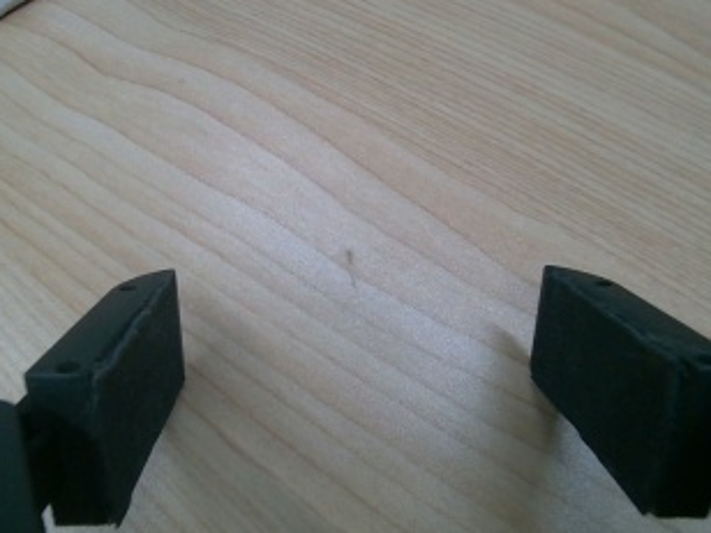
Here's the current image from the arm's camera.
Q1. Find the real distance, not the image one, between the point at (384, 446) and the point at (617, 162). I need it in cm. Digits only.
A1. 10.1

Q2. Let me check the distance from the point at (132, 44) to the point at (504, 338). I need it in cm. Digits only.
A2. 14.0

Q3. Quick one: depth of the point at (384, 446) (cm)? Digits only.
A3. 10.1

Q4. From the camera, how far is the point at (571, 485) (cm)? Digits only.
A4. 10.1

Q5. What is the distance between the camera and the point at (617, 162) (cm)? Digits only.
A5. 14.3

